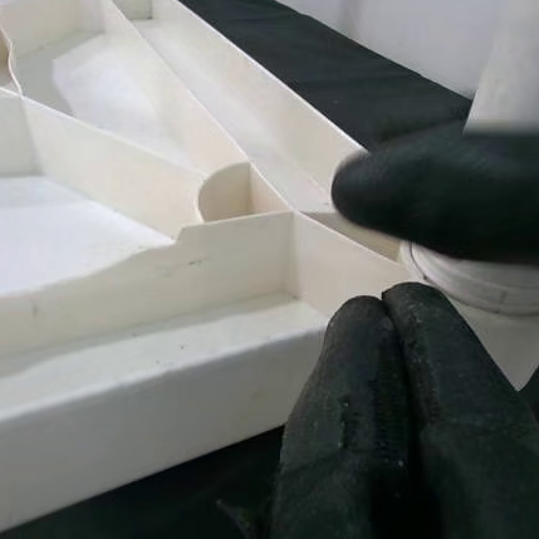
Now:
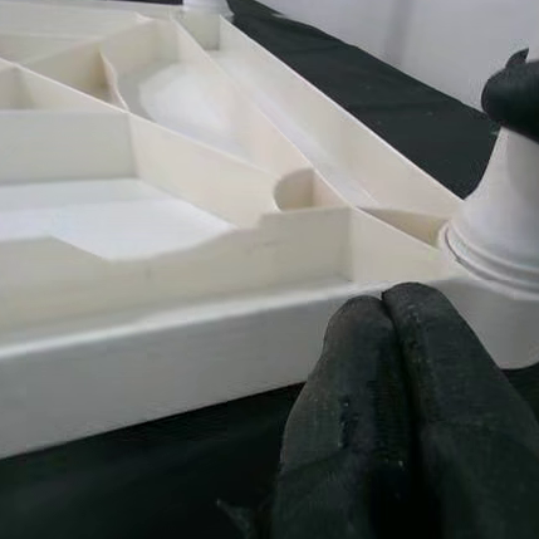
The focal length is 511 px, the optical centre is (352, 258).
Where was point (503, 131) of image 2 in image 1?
moved
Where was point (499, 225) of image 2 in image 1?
hidden
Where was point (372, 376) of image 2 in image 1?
on the gripper
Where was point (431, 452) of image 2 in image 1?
on the gripper
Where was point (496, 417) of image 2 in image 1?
on the gripper
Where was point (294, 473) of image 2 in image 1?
on the gripper
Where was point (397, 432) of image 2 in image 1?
on the gripper
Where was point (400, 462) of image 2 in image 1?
on the gripper
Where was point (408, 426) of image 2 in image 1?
on the gripper
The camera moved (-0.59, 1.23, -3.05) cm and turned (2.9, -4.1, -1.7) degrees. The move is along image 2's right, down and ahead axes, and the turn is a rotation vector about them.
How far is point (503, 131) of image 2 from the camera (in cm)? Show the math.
Same point in image 1: it moved, so can't triangulate
Depth by eye: about 15.3 cm
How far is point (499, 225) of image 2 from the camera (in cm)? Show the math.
Same point in image 1: hidden, so can't triangulate
Depth by eye: about 15.7 cm
